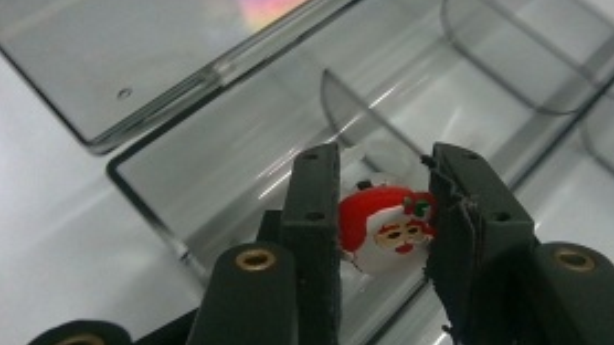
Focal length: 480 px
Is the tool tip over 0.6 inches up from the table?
Yes.

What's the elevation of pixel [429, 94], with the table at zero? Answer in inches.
0.0 inches.

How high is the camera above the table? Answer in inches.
5.3 inches.

